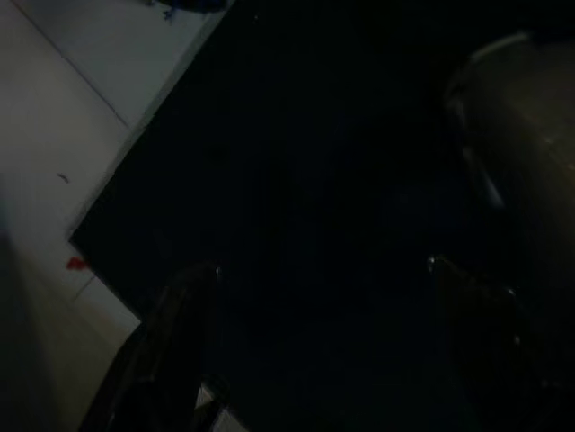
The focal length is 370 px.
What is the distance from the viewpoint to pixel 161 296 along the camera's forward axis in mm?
73

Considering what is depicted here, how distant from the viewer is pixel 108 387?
0.064 metres

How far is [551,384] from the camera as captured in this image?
6.3 centimetres

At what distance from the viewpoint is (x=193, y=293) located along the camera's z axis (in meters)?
0.077

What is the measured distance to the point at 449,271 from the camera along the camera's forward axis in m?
0.078

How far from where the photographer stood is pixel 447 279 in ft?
0.260

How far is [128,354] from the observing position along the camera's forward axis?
6.5cm
